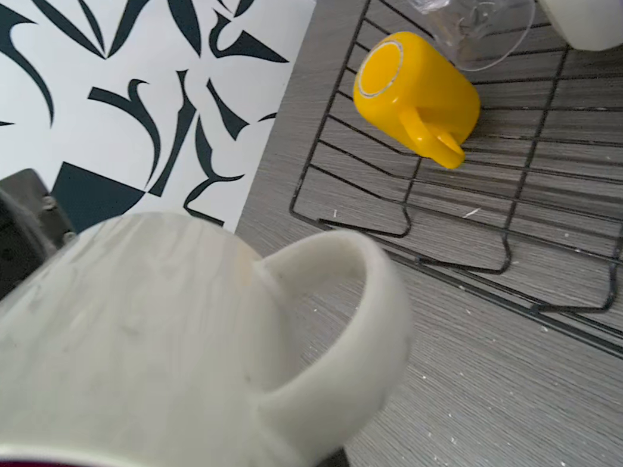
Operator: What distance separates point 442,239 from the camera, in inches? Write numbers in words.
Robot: sixteen inches
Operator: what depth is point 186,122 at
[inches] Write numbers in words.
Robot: twenty-seven inches
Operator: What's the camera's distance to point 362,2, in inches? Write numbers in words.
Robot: twenty-three inches
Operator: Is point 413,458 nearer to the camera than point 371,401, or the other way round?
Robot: point 371,401
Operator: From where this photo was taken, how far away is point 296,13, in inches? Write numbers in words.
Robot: twenty-nine inches
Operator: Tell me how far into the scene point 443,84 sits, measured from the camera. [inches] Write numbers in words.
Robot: thirteen inches
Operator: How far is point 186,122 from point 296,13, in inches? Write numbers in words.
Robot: twelve inches
